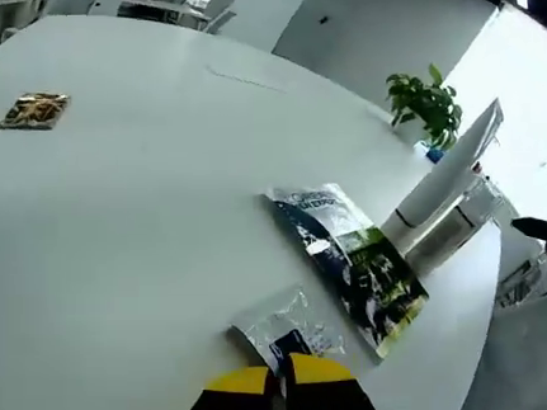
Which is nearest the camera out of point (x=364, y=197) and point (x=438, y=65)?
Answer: point (x=364, y=197)
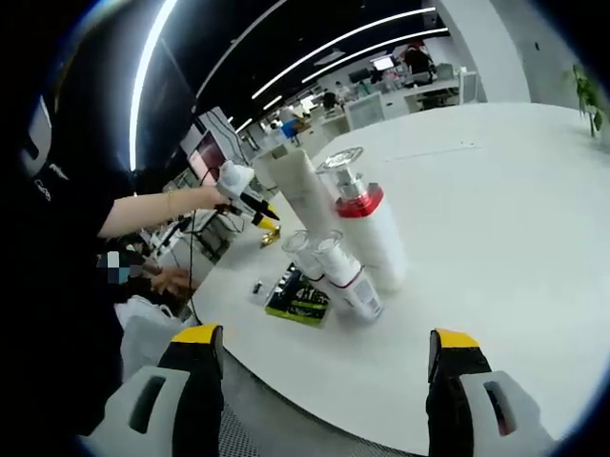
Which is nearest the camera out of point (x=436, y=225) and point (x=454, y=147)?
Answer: point (x=436, y=225)
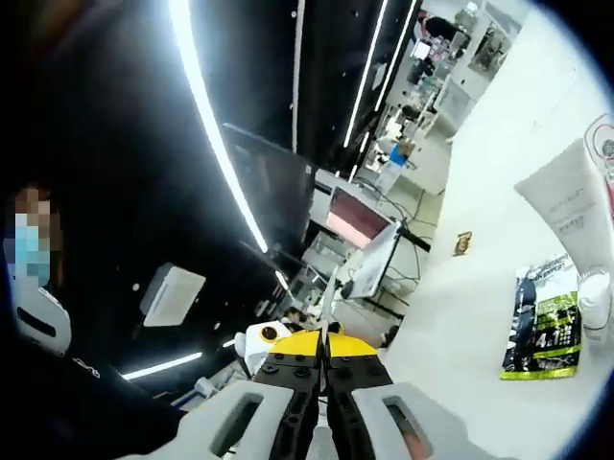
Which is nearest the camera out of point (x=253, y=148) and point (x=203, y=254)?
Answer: point (x=253, y=148)
